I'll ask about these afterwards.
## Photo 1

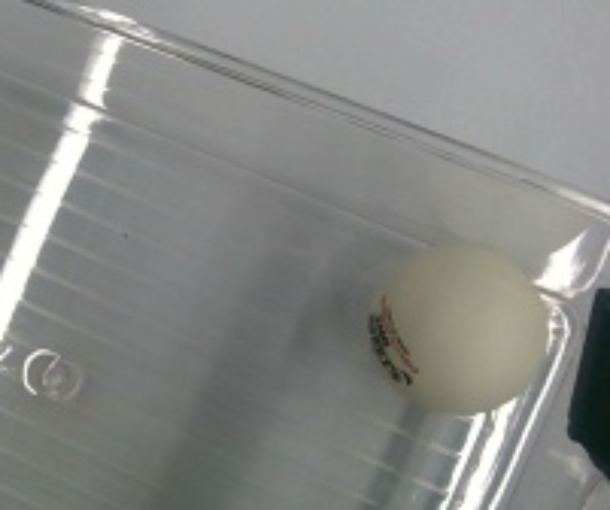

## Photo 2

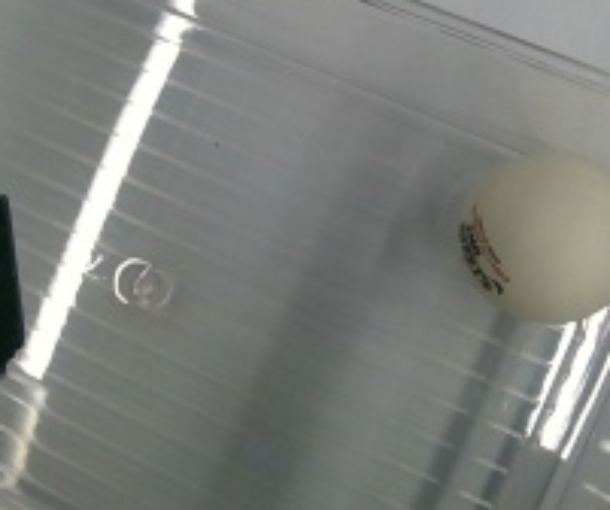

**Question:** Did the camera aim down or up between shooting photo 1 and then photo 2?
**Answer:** down

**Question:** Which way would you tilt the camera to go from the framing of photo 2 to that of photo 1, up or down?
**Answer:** up

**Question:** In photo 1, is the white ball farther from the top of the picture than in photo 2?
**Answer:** yes

